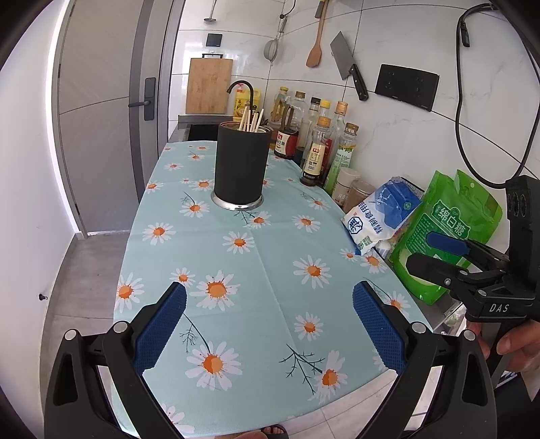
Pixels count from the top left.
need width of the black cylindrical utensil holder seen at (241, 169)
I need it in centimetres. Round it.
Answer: The black cylindrical utensil holder seen at (241, 169): about 10 centimetres.
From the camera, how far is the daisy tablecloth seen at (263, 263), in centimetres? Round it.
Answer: Estimated at 32 centimetres.
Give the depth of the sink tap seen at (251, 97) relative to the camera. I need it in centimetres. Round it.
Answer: 100 centimetres.
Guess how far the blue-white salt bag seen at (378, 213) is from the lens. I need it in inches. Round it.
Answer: The camera is 15 inches from the blue-white salt bag seen at (378, 213).
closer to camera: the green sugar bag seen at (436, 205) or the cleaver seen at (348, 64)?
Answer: That's the green sugar bag.
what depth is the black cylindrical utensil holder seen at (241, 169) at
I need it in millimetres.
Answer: Estimated at 384 millimetres.
